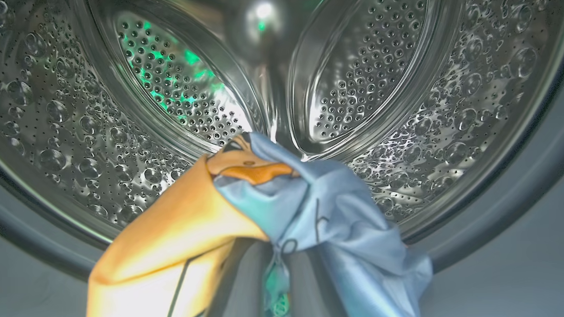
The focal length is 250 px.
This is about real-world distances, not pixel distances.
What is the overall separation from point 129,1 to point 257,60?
0.599ft

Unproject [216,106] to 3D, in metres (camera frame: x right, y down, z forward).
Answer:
(-0.103, -0.082, 0.392)

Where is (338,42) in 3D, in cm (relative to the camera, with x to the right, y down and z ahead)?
(7.9, -16.0, 35.0)

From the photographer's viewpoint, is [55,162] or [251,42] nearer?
[55,162]

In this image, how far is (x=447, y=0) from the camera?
0.307 meters

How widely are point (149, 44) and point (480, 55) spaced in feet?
1.351

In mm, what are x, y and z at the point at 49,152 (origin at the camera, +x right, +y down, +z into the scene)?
(-241, -6, 243)

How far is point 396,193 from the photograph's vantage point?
30.5 cm

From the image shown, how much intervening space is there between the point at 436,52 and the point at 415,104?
0.069 m

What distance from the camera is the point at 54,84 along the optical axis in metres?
0.267

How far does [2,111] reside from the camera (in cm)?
21.3

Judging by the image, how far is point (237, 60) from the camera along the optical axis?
0.355m

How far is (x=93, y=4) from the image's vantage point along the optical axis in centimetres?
30.4

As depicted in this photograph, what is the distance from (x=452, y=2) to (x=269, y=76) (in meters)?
0.241

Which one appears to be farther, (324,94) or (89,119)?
(324,94)

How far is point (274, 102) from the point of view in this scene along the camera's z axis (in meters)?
0.384

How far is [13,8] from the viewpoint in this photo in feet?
0.735

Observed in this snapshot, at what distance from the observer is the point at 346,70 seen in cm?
36.7

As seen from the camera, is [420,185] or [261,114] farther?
[261,114]

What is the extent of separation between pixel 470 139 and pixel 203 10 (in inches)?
13.90

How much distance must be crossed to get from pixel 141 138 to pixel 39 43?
0.158 metres
